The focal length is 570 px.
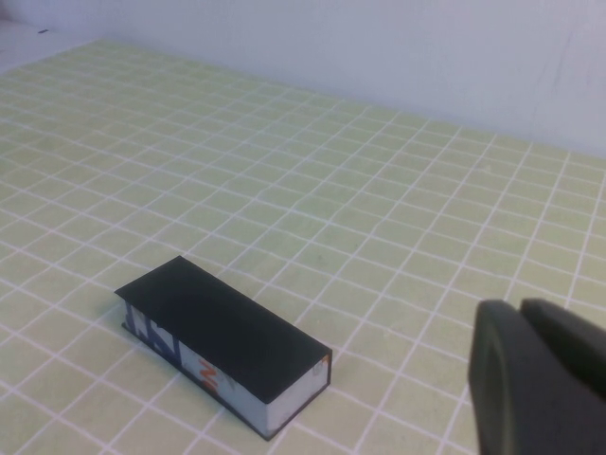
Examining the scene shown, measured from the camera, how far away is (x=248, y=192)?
26.80 inches

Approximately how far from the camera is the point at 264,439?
389mm

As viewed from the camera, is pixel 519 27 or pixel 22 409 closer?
pixel 22 409

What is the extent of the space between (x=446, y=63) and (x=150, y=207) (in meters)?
0.434

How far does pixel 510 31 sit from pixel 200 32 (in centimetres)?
50.6

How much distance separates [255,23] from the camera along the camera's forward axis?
89.7 centimetres

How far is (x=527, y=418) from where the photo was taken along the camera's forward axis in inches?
3.07

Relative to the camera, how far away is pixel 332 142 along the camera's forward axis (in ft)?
2.579

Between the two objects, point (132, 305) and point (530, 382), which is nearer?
point (530, 382)

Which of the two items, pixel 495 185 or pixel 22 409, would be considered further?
pixel 495 185

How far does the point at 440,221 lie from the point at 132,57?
2.432ft

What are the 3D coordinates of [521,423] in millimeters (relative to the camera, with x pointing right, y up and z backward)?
(29, -24, -77)

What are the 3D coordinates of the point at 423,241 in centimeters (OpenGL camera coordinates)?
(12.6, -0.1, -59.1)

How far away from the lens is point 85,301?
0.524 m

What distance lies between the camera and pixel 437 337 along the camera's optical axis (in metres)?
0.479

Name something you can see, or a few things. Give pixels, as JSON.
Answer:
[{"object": "glasses case", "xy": [226, 338]}]

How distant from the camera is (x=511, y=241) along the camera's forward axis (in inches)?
23.17
